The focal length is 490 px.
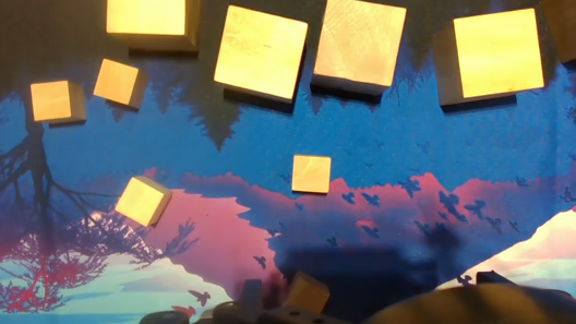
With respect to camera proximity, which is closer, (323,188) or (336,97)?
(323,188)

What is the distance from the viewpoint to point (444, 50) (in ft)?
1.304

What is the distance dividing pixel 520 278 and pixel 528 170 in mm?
93

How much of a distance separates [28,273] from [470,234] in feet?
1.250

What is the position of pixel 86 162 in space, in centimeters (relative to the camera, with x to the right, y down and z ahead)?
(-17.3, 0.0, 42.3)

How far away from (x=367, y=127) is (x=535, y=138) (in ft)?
0.470

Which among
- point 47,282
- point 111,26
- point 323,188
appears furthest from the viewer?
point 47,282

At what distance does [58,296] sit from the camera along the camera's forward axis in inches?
16.65

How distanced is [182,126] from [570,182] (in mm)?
335

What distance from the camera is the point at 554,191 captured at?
426 mm

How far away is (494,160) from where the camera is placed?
42.6cm

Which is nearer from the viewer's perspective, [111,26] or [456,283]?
[111,26]

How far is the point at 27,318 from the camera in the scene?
423 mm

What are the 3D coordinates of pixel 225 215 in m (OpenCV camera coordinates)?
(-0.054, 0.046, 0.424)

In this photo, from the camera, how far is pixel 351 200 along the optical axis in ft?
1.395

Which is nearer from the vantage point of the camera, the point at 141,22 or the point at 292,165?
the point at 141,22

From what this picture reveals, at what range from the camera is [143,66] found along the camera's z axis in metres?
0.423

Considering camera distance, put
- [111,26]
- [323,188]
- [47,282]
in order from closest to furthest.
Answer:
[111,26] < [323,188] < [47,282]

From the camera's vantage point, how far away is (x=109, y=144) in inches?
16.64

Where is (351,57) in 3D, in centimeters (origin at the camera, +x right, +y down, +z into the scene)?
(4.7, -7.7, 36.4)

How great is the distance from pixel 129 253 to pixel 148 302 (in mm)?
46

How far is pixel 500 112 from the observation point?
425mm

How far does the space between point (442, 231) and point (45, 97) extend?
13.61 inches
